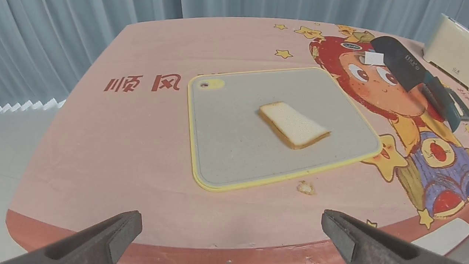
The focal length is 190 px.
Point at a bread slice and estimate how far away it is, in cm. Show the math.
Position in the image: (295, 128)
Edge pixels: (259, 107), (315, 142)
Apparent span = √((315 - 259)² + (142 - 107)²) = 66 px
Real span ≈ 8.3 cm
Depth = focal length × real span / apparent span = 190 × 8.3 / 66 = 23.9 cm
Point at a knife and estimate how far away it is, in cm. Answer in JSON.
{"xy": [399, 59], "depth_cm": 32.2}
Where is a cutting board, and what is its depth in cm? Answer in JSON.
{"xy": [236, 151], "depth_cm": 22.5}
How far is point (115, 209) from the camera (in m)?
0.18
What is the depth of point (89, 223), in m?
0.17
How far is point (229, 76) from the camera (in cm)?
32.4
